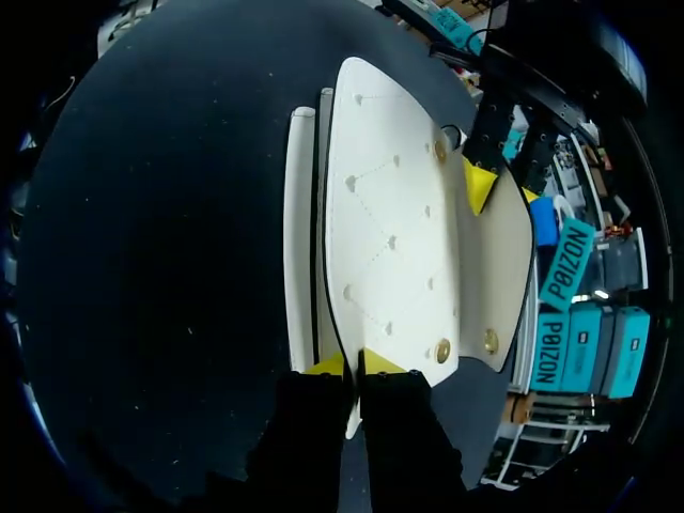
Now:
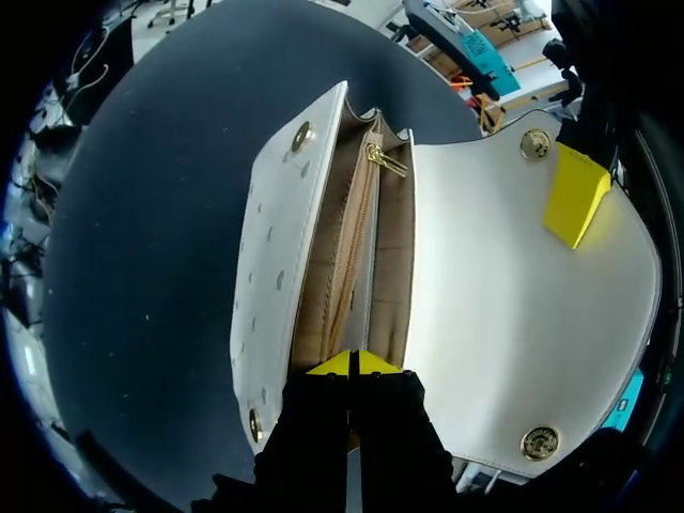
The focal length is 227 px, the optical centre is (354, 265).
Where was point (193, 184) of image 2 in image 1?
[242, 129]
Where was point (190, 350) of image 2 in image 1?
[271, 363]
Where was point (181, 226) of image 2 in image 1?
[231, 181]
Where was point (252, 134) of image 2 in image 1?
[302, 83]
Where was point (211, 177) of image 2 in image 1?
[264, 123]
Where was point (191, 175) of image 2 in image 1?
[237, 120]
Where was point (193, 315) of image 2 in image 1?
[269, 310]
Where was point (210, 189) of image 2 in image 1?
[266, 136]
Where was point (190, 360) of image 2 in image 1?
[272, 379]
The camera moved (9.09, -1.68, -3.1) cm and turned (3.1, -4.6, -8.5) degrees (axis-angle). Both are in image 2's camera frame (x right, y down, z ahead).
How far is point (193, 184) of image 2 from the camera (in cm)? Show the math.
Match in image 1: (242, 129)
Lens distortion: too large to triangulate
Depth by eye ~ 15.1 cm
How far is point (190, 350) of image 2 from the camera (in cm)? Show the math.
Match in image 1: (271, 363)
Lens distortion: too large to triangulate
Depth by eye ~ 14.2 cm
